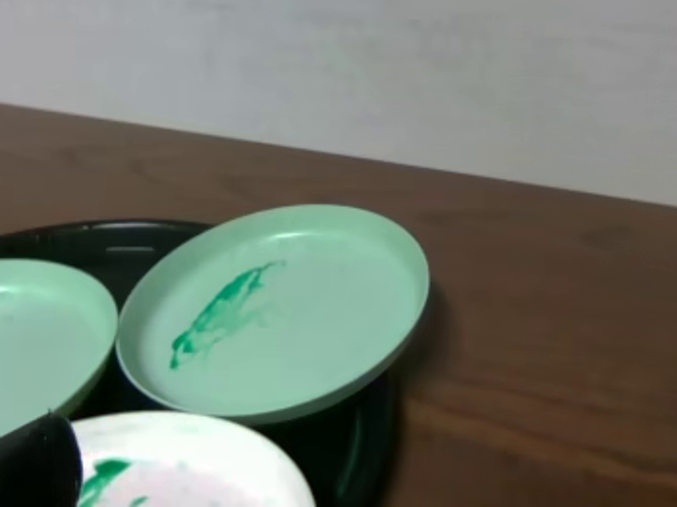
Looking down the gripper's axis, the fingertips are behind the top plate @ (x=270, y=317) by 25.0 cm.
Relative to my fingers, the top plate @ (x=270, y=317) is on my left.
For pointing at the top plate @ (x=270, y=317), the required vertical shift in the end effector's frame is down.
